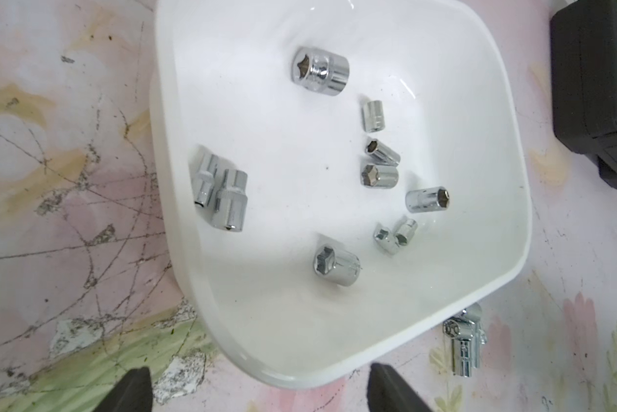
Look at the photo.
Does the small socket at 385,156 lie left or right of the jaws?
Right.
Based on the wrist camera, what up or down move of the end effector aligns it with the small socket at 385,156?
7 mm up.
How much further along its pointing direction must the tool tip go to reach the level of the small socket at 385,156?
163 mm.
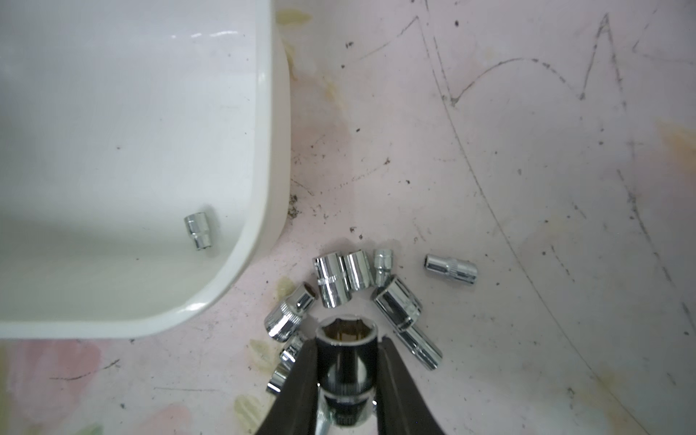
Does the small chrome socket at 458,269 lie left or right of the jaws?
Right.
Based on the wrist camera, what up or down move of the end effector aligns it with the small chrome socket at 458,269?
5 mm up.
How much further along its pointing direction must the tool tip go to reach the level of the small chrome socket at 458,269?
41 mm.
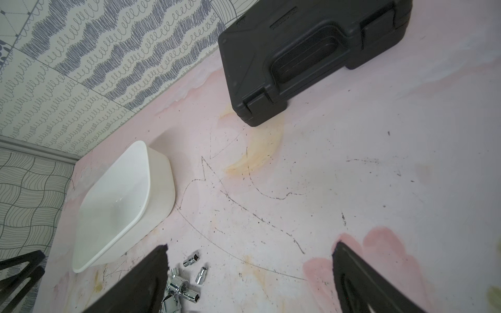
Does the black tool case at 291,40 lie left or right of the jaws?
Right.
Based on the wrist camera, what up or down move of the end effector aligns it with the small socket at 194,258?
166 mm down.
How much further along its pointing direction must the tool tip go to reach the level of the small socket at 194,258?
111 mm.
